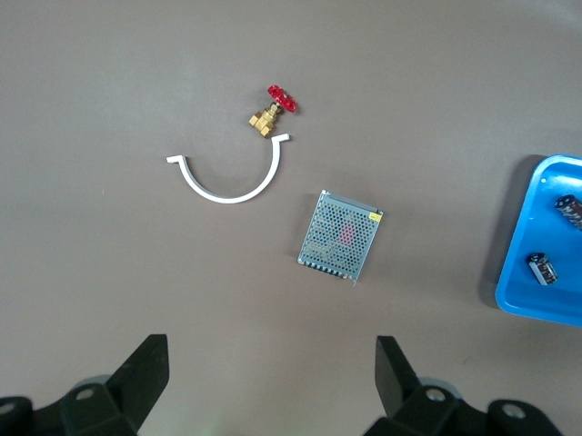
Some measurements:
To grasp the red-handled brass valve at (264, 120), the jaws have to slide left.
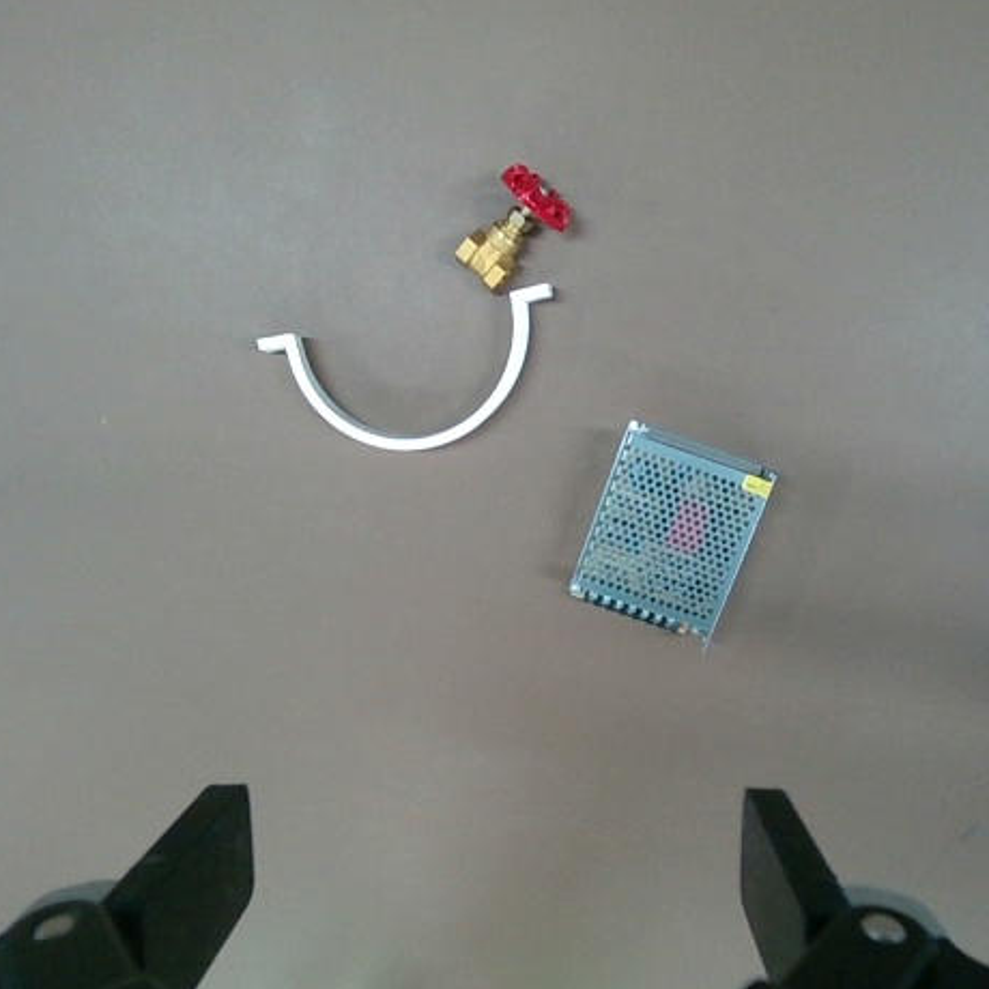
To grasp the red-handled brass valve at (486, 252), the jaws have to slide left.
